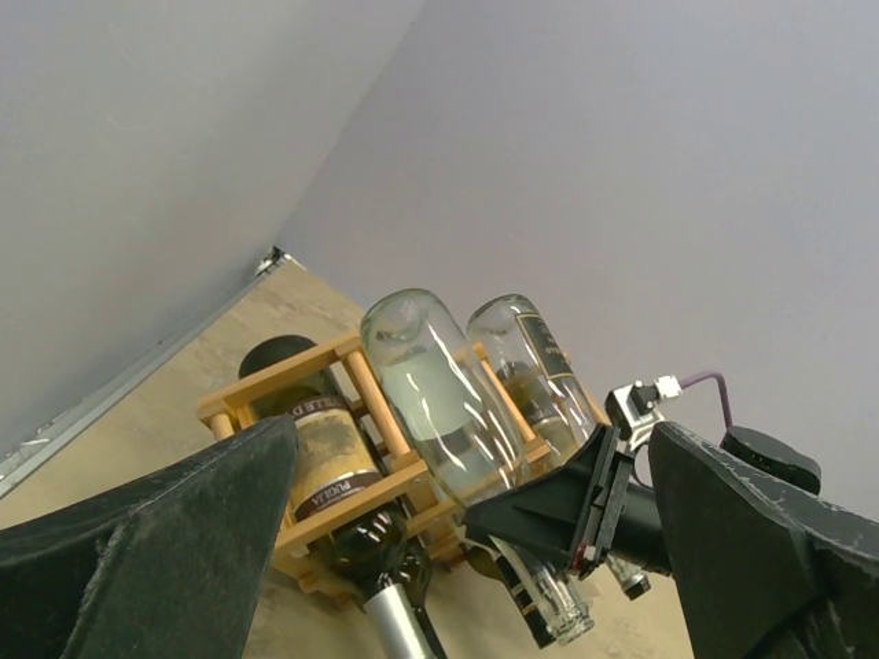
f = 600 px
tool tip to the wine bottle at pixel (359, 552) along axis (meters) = 0.082
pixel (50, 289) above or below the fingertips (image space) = above
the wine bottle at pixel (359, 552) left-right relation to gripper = left
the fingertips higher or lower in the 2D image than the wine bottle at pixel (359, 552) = higher
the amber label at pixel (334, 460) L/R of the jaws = left
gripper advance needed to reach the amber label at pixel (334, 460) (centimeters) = 13.9
